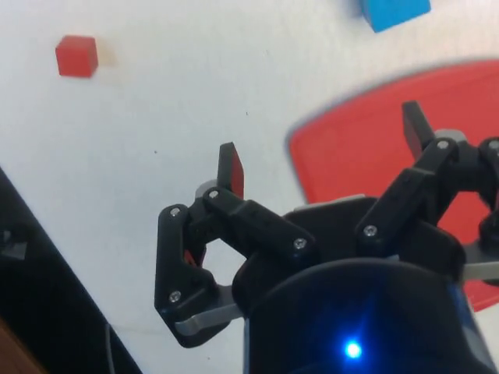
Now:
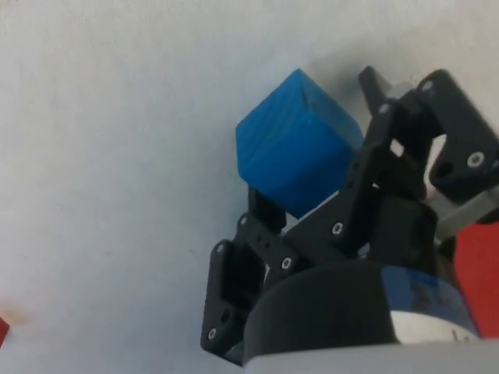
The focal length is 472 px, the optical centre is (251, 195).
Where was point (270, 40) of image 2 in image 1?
out of view
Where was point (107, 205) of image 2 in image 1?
out of view
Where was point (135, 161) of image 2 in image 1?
out of view
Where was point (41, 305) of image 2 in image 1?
[136, 56]
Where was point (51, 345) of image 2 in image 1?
[118, 98]
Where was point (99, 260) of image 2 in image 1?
[203, 33]
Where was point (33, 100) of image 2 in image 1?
out of view
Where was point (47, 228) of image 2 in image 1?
out of view
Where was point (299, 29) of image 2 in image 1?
out of view
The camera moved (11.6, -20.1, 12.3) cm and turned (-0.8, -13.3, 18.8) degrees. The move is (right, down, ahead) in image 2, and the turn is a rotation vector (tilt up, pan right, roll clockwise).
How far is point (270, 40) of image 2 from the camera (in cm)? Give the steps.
Match in image 1: out of view, so can't triangulate
Depth ~ 23.9 cm
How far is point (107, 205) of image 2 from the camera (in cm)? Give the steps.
Match in image 1: out of view, so can't triangulate
Depth ~ 30.2 cm
